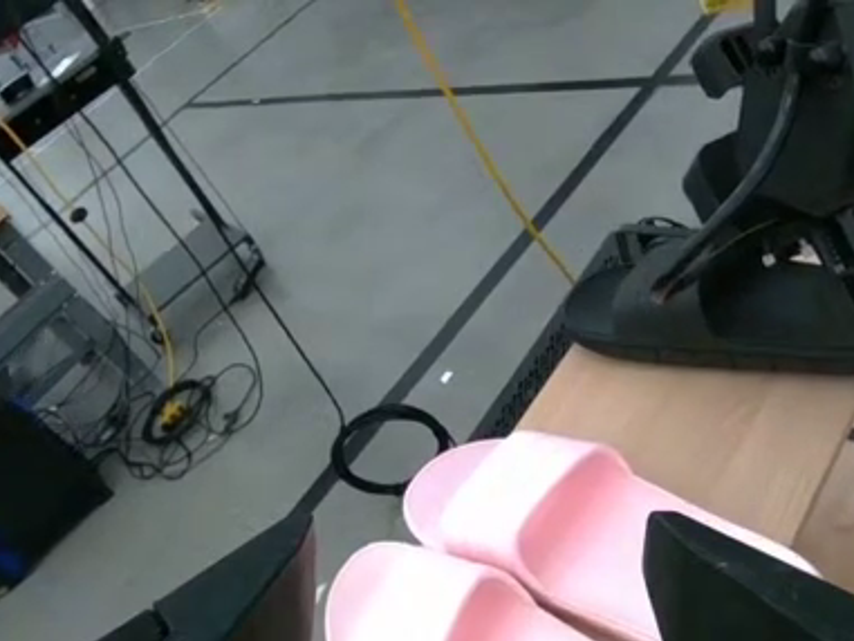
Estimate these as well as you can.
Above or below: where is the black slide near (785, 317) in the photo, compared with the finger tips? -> In the photo, the black slide near (785, 317) is above the finger tips.
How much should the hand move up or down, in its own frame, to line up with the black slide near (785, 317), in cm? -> Shift 4.5 cm down.
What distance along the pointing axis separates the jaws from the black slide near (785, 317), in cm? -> I'd say 35.8 cm.
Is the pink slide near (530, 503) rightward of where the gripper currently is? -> yes
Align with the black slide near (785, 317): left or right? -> Right.
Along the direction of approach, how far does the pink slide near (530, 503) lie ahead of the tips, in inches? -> It's 10.4 in.
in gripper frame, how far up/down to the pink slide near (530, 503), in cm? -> Shift 13.0 cm down.
